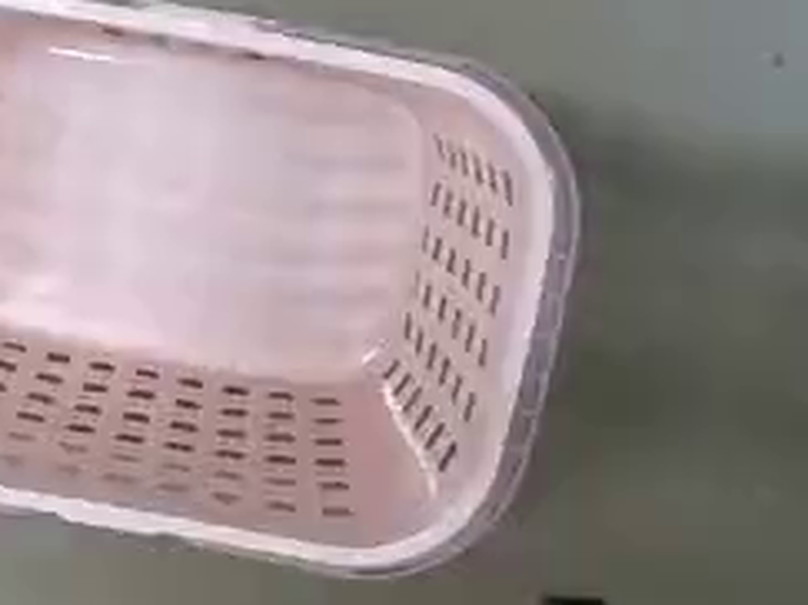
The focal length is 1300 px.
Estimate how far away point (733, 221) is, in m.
0.64
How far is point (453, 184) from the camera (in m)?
0.58
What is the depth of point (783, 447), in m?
0.66
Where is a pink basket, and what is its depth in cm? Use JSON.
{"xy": [114, 264], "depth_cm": 64.6}
